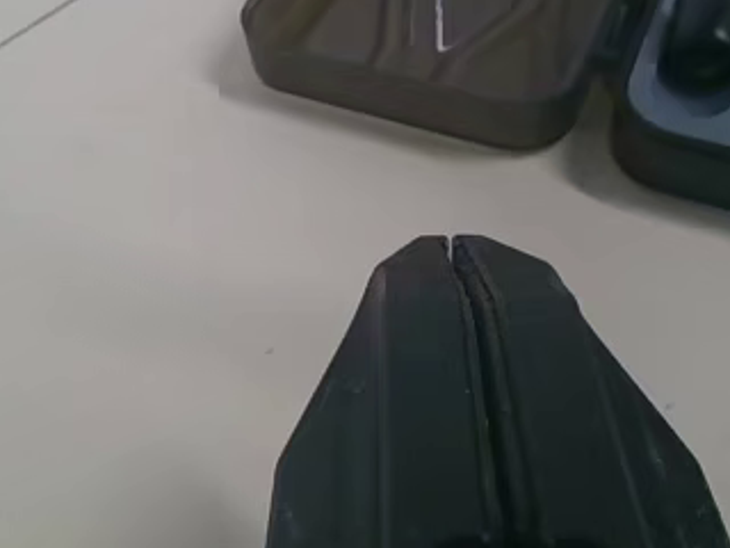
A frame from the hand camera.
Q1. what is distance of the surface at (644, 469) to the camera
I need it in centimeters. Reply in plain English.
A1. The surface at (644, 469) sits 6.4 cm from the camera.

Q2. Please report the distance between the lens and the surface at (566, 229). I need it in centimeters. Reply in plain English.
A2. The distance between the lens and the surface at (566, 229) is 19.5 cm.

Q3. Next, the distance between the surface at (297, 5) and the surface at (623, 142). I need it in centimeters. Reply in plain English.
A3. The 3D distance between the surface at (297, 5) and the surface at (623, 142) comes to 9.3 cm.

